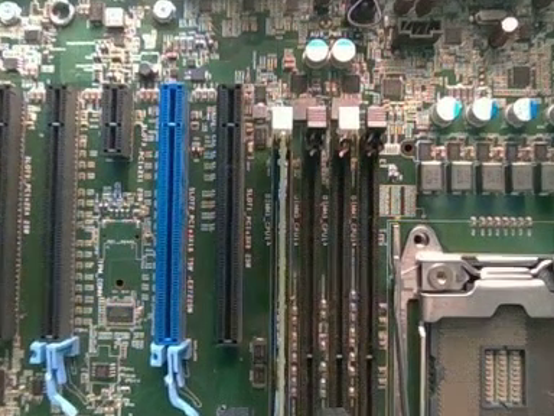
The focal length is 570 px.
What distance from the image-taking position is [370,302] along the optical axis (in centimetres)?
20.1

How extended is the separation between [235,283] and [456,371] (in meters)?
0.082

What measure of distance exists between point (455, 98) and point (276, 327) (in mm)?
101

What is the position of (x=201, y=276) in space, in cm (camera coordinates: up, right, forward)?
(-2.5, -2.7, 20.3)

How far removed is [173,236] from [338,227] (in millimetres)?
58

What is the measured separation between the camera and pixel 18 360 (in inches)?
7.95

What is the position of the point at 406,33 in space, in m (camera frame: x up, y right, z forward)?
(0.060, 0.044, 0.196)

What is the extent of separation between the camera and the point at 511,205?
0.204 metres

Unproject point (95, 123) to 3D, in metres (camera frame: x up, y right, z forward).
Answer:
(0.031, -0.067, 0.207)

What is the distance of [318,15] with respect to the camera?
0.683ft

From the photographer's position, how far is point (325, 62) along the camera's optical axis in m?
0.203

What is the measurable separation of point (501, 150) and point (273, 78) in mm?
85

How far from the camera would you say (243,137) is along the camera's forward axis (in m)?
0.199

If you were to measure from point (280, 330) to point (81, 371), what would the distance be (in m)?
0.073

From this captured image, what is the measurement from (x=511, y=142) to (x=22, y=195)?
178mm

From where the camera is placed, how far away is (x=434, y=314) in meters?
0.194

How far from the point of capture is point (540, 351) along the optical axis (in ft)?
0.652

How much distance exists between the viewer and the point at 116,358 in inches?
7.94
